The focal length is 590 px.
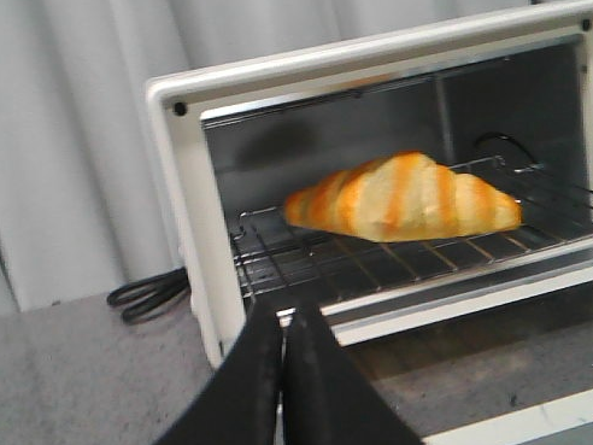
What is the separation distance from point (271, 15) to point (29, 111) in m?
0.260

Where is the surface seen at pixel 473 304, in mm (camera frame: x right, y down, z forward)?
(111, 51, 382)

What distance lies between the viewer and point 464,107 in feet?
1.816

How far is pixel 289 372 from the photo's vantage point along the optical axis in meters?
0.090

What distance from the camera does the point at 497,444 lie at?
0.889 feet

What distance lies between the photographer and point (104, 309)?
59.7cm

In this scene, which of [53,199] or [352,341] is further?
[53,199]

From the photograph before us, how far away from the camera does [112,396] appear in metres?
0.438

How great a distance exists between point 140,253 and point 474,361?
1.246ft

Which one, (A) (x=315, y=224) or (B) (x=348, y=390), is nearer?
(B) (x=348, y=390)

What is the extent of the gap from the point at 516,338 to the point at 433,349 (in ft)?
0.175

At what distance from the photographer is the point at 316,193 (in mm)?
414

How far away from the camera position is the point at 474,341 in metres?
0.404

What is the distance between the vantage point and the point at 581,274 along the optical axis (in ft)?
1.295

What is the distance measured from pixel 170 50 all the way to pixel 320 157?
0.611 feet

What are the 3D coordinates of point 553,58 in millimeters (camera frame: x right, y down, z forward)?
(182, -117, 421)

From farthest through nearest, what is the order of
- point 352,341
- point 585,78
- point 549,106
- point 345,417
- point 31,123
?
1. point 31,123
2. point 549,106
3. point 585,78
4. point 352,341
5. point 345,417

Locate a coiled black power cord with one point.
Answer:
[148, 296]
